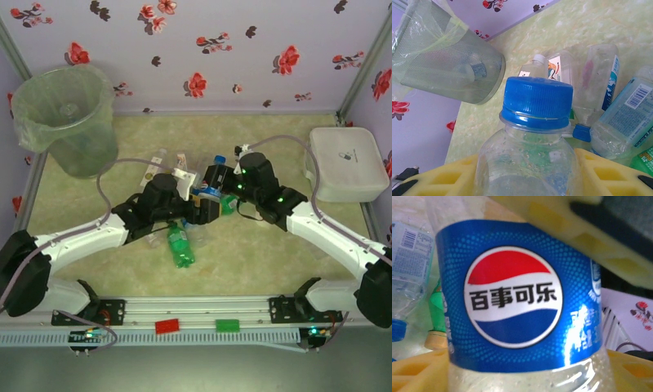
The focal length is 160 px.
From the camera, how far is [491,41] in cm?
67.3

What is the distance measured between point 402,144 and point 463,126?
232mm

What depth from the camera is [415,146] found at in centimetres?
60.8

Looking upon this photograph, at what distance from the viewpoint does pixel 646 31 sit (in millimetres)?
272

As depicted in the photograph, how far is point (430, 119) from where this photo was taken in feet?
2.15

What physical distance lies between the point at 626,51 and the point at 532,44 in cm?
26.2

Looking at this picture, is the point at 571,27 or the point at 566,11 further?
the point at 566,11

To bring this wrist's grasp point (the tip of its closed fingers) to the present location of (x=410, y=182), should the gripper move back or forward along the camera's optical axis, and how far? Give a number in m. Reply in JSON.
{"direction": "back", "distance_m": 0.031}

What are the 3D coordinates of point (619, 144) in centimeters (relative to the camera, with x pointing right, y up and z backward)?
(12.3, -5.9, -20.1)

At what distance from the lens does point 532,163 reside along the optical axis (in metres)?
0.07

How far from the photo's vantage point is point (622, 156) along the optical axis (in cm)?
20.5

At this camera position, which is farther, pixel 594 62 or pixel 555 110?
pixel 594 62

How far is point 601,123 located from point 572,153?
0.527 ft

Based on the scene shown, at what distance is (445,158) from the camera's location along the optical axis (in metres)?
0.61

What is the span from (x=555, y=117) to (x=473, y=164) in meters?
0.05

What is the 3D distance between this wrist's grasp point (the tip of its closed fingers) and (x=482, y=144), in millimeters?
424

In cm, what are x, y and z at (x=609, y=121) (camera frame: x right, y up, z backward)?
(11.7, -3.1, -21.5)

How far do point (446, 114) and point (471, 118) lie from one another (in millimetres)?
194

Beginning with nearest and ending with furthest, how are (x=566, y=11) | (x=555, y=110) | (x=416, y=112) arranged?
(x=555, y=110) → (x=566, y=11) → (x=416, y=112)

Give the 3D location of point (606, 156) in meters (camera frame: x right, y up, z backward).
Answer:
(0.116, -0.081, -0.220)

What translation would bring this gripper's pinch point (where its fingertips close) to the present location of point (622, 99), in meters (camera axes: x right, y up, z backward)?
(0.132, 0.034, -0.120)

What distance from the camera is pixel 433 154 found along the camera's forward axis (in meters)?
0.65

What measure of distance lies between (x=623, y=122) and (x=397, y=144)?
2.310 ft

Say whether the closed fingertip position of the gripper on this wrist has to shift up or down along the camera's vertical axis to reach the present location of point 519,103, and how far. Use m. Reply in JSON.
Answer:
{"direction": "up", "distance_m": 0.034}

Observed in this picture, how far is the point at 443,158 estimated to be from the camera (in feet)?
2.22

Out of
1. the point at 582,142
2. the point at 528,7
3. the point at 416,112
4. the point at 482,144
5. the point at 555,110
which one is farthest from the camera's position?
the point at 416,112

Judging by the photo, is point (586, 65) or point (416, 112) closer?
point (586, 65)
